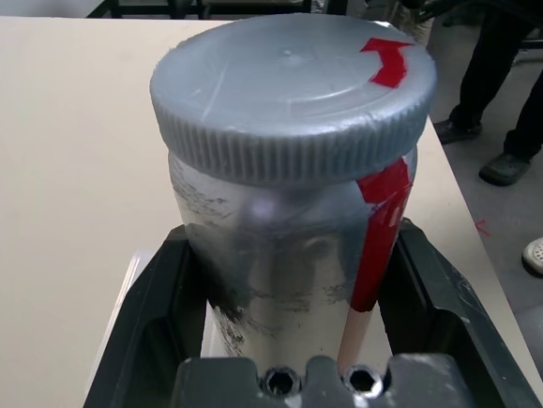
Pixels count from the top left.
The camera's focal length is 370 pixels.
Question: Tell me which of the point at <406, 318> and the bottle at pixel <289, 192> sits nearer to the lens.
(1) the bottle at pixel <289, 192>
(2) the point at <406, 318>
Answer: 1

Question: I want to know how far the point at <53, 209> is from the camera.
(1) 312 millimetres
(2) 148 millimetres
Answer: 1

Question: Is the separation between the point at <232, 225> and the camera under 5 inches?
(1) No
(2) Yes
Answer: 2

